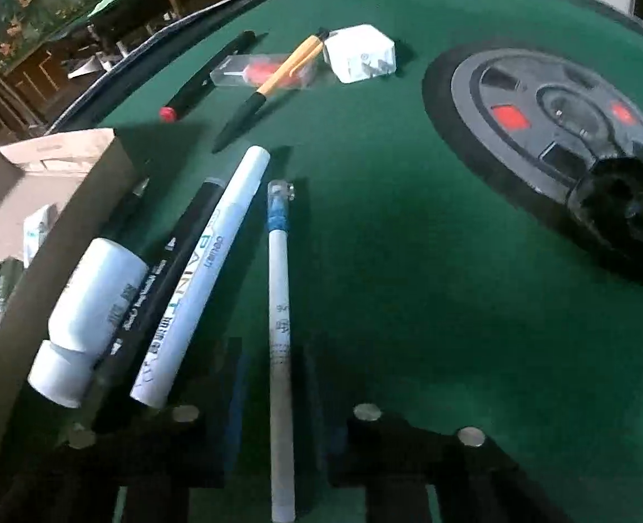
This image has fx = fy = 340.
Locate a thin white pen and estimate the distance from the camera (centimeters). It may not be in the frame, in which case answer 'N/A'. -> [281, 306], 13 cm
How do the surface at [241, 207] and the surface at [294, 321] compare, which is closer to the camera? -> the surface at [294, 321]
